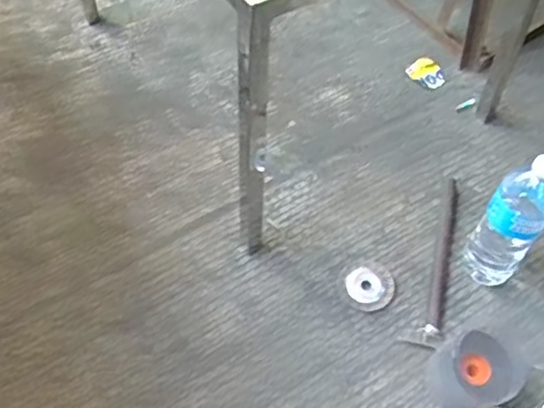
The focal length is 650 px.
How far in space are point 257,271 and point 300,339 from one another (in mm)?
126

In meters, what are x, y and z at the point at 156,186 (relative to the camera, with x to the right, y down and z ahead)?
(-0.188, -0.028, 1.072)

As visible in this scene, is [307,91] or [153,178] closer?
[153,178]

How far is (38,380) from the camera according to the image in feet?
2.93

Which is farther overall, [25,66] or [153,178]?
[25,66]

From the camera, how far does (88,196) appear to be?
106.2 centimetres

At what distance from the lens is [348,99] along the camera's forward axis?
1.17 meters

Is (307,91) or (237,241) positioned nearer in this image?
(237,241)

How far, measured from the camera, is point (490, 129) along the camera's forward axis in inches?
44.51

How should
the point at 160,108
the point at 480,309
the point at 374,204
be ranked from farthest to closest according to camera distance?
1. the point at 160,108
2. the point at 374,204
3. the point at 480,309

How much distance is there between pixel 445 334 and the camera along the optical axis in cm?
91.6

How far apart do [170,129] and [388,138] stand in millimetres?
377

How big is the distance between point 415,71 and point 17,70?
73.3 cm

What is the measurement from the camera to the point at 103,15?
1315 mm

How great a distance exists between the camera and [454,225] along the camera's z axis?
1.03 meters

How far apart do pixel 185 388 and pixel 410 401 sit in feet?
1.00

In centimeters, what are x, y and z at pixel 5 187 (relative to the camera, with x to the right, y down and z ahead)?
(-42.5, -2.6, 105.6)

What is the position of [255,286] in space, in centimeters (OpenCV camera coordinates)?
(-2.5, 12.3, 97.5)

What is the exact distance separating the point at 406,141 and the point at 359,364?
16.07 inches

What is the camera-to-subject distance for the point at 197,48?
1.23 metres

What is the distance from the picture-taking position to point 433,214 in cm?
103.9

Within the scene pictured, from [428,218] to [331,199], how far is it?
15.8 centimetres

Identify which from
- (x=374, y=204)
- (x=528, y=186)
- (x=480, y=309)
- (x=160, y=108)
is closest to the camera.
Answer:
(x=528, y=186)
